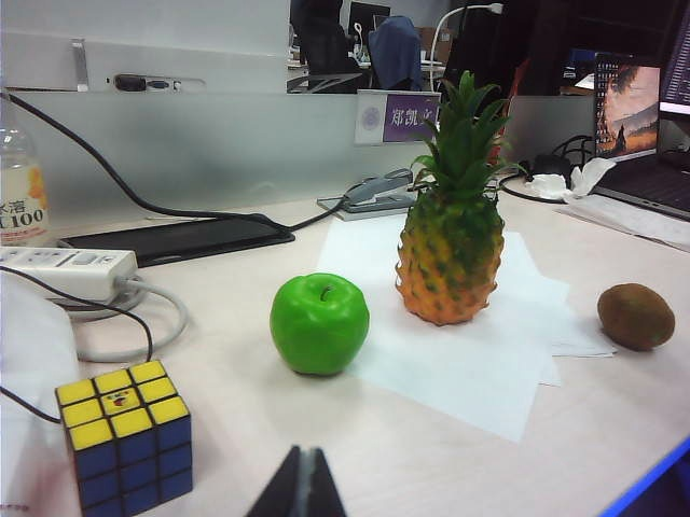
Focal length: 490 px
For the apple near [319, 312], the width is 7.7 cm.
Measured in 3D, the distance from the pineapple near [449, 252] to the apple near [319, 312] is 14.3 cm.
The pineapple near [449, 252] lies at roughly 43.9 cm from the camera.
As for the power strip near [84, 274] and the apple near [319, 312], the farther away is the power strip.
